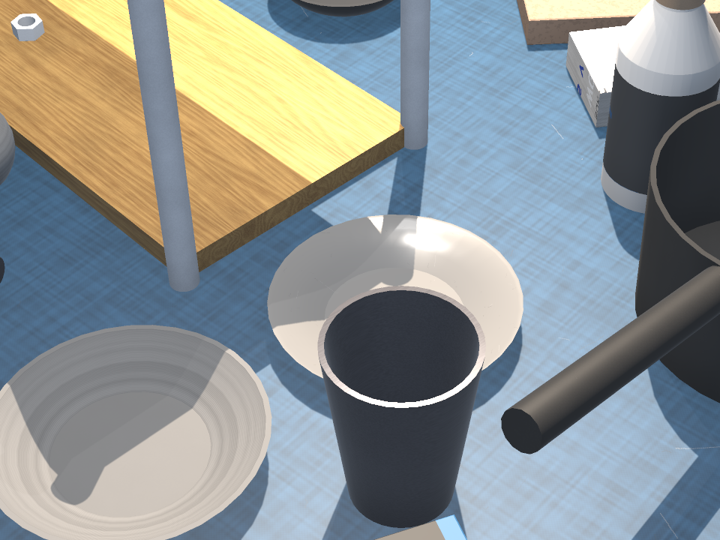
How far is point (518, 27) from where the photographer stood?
1044mm

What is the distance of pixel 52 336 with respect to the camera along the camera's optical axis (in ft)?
2.705

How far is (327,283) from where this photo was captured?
84.2 centimetres

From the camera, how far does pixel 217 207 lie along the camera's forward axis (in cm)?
88.0

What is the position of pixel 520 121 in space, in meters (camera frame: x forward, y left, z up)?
(0.963, -0.107, 0.099)

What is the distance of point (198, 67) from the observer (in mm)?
987

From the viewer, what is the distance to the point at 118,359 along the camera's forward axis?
792 millimetres

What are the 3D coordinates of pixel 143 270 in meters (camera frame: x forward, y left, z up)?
(0.863, 0.130, 0.000)

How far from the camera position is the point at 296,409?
0.781 metres

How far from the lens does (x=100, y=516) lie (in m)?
0.725

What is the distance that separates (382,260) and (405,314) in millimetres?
153

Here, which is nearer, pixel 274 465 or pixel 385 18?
pixel 274 465

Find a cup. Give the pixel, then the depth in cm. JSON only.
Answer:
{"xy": [401, 367], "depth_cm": 72.6}

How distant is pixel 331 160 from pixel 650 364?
1.010ft

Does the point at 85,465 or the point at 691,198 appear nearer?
the point at 85,465

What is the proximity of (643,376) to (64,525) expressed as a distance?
320 mm

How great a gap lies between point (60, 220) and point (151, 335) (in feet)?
0.468

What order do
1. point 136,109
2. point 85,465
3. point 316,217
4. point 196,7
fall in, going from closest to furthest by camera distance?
point 85,465 → point 316,217 → point 136,109 → point 196,7
